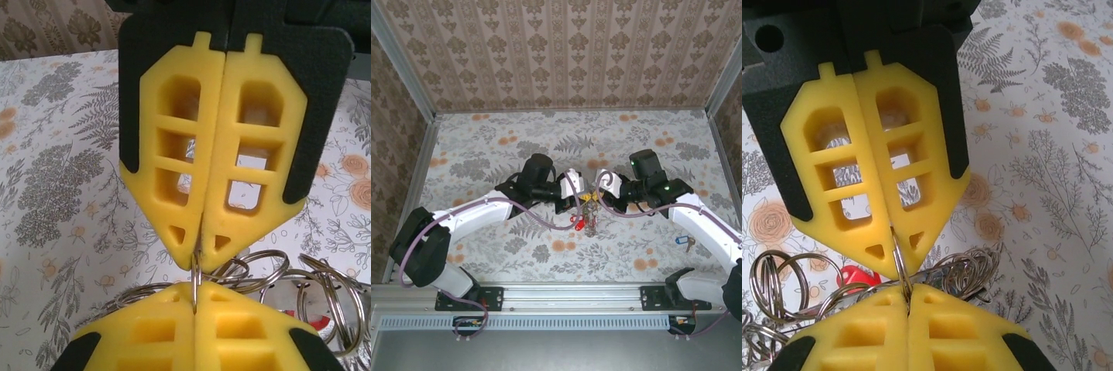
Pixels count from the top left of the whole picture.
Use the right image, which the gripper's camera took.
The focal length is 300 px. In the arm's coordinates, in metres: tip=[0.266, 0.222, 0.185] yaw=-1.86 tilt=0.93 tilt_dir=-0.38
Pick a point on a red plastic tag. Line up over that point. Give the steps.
Red plastic tag: at (856, 276)
Spot straight below the gripper: (880, 326)
Offset right in the picture ≈ -0.021 m
Offset up in the picture ≈ 0.038 m
Picture right, in the arm's axes = (cos(yaw), sin(yaw)) = (cos(-1.86), sin(-1.86)) = (-0.285, -0.958)
Picture up, in the arm's axes = (-sin(yaw), cos(yaw)) = (0.958, -0.285)
Move = offset right · picture right + offset up · picture up = -0.021 · (-0.285, -0.958) + 0.038 · (0.958, -0.285) = (0.042, 0.009) m
Target = tip + move = (0.266, 0.222) + (0.042, 0.009) = (0.308, 0.231) m
Distance to move = √(0.042² + 0.009²) = 0.043 m
Lined up before moving (within 0.02 m)? 0.043 ≥ 0.02, so no
